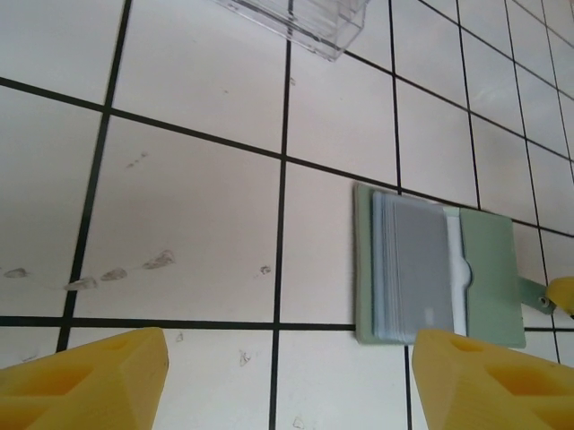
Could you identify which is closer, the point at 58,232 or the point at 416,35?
the point at 58,232

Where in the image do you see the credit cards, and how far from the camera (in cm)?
(413, 273), 24.3 cm

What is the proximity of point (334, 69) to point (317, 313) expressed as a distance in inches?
6.77

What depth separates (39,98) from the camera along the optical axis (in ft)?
0.521

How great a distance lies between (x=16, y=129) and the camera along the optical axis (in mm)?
152

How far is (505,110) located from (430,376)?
0.383m

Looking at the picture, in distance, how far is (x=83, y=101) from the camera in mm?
168

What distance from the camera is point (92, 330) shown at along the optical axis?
15.1cm

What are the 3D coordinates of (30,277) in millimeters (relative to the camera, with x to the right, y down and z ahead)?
(-105, 25, 144)

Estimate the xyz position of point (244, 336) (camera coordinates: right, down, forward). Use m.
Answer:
(-0.021, 0.062, 0.183)

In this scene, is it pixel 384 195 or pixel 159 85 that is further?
pixel 384 195

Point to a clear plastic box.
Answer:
[305, 18]

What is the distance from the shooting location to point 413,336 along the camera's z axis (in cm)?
22.9

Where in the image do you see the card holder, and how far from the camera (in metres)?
[489,279], 0.278 metres

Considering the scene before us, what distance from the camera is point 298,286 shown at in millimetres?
205

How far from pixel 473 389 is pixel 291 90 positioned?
206 millimetres

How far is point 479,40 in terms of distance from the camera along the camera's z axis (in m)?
0.377

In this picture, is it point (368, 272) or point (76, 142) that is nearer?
point (76, 142)

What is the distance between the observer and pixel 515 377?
0.071 meters

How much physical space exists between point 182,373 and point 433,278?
0.593 ft
